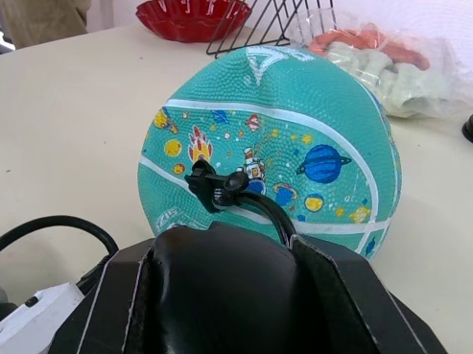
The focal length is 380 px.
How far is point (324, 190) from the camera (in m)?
0.214
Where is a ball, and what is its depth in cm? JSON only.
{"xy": [271, 113], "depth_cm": 21.6}
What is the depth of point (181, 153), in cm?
24.2
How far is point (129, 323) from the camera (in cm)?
6.2
